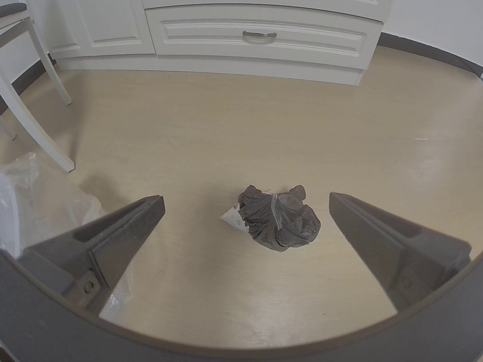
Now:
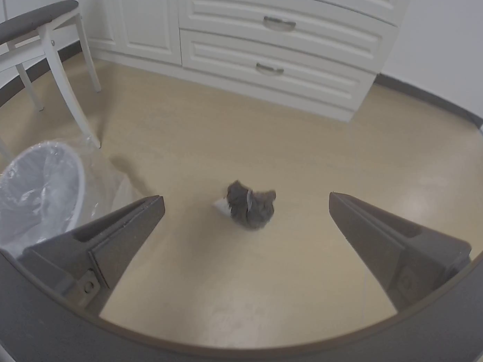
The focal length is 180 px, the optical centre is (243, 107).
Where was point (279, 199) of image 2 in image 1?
[304, 191]
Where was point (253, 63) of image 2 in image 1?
[238, 32]
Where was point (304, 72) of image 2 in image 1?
[300, 32]
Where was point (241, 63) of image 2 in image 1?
[224, 35]
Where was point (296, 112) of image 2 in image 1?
[299, 83]
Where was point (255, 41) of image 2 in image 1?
[236, 4]
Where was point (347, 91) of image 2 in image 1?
[353, 47]
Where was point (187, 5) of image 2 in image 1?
out of view
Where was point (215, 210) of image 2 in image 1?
[226, 226]
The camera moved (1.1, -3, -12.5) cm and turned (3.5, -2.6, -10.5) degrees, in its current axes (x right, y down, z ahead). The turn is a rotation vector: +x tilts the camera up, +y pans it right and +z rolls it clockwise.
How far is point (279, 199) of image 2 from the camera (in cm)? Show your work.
Same point in image 1: (304, 191)
Lens distortion: too large to triangulate
Estimated depth ≈ 45.7 cm
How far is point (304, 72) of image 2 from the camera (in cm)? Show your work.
Same point in image 1: (300, 32)
Lens distortion: too large to triangulate
Estimated depth ≈ 65.2 cm
